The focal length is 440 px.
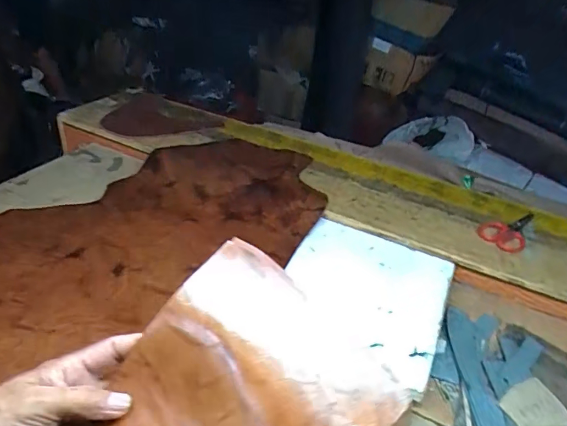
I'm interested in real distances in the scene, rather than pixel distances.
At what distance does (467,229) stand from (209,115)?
0.730 m

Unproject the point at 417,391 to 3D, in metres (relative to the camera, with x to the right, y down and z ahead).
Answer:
(0.187, 0.248, 0.611)

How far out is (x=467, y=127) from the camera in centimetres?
233.8

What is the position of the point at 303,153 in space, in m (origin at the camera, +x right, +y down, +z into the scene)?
(0.050, -0.148, 1.099)

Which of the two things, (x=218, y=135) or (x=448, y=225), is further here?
(x=218, y=135)

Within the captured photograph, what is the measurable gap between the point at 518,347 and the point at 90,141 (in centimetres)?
104.0

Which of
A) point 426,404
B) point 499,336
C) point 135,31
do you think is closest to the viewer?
point 426,404

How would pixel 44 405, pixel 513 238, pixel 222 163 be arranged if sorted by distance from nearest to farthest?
pixel 44 405 → pixel 513 238 → pixel 222 163

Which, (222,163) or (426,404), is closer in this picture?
(426,404)

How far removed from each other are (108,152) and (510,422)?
1006 millimetres

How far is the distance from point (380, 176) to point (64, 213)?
682mm

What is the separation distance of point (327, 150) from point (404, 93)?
1.727m

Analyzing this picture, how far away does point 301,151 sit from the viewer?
110.7cm

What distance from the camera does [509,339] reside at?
2.474 feet

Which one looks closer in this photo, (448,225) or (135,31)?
(448,225)

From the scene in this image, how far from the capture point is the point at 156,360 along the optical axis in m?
0.313

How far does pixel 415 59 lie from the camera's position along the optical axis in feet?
7.584

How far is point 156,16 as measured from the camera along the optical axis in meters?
2.316

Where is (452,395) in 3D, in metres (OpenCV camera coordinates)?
(0.249, 0.269, 0.648)

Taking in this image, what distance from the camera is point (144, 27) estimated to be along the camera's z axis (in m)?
2.521

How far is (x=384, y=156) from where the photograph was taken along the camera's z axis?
1157 mm

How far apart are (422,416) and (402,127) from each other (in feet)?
6.816

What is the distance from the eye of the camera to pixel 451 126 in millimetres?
2392
